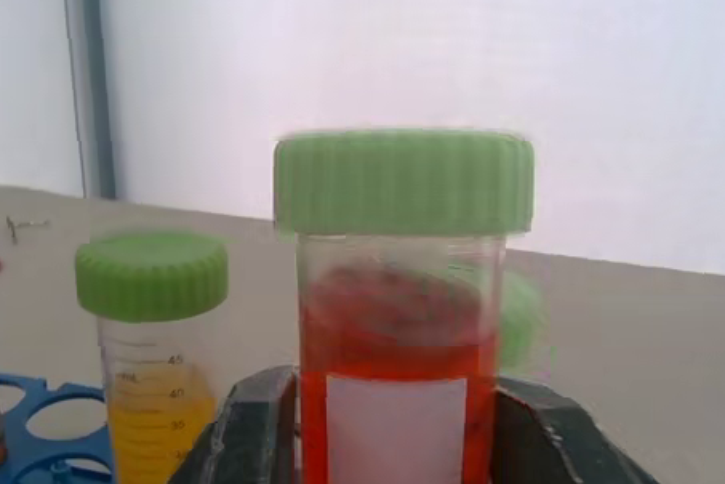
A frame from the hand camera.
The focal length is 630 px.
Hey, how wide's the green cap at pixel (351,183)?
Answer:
1.2 cm
